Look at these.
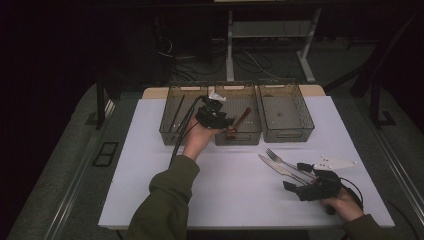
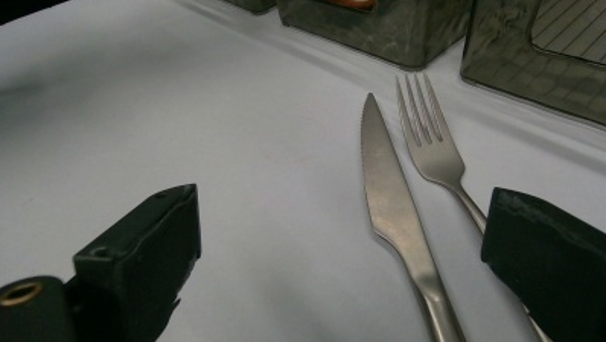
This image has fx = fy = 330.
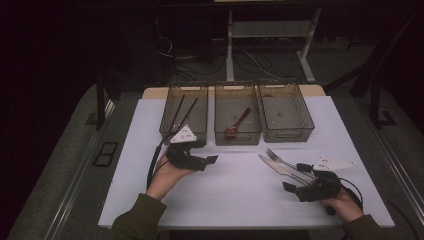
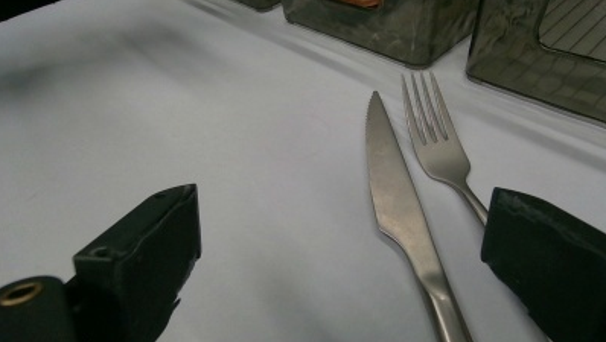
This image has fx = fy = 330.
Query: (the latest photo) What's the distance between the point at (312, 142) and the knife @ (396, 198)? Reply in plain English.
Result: I get 6 cm.
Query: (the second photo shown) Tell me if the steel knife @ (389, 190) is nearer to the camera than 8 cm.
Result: No.
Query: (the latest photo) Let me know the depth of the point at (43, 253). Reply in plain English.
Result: Roughly 17 cm from the viewpoint.
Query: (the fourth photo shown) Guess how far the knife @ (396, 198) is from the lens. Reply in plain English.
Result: The camera is 16 cm from the knife @ (396, 198).
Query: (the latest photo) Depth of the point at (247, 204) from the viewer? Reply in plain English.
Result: It's roughly 16 cm from the lens.
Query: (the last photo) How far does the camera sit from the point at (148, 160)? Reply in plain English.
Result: Roughly 20 cm.
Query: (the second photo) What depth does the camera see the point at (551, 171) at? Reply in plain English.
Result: That's 16 cm.
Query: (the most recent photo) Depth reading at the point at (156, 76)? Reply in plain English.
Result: The camera is 27 cm from the point at (156, 76).
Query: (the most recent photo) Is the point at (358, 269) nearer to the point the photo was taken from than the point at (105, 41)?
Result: Yes.
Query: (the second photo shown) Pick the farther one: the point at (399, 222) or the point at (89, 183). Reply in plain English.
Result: The point at (89, 183) is farther.
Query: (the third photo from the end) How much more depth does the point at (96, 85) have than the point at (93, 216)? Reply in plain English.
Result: It's 10 cm farther away.
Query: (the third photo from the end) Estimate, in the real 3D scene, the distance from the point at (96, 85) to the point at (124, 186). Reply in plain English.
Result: The distance is about 14 cm.
